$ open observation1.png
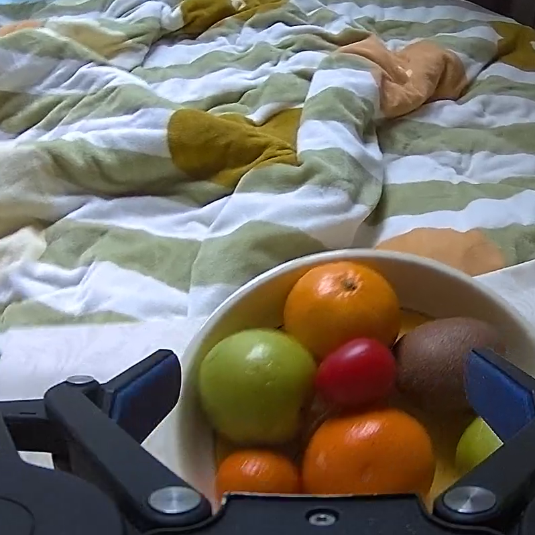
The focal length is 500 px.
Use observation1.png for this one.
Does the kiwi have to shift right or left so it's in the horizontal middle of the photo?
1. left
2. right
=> 1
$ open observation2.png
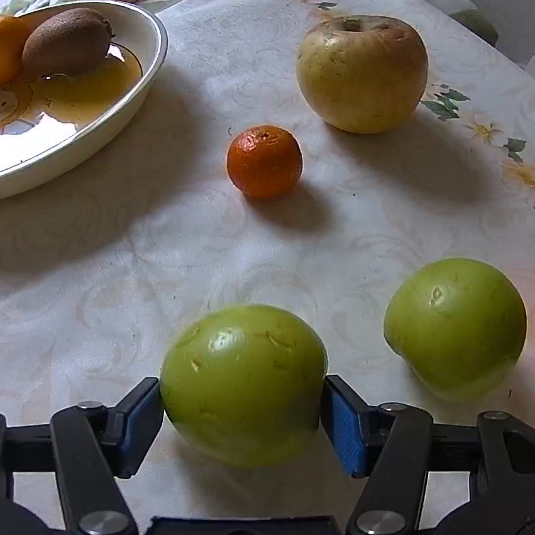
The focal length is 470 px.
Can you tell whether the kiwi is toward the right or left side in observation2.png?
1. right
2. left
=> 2
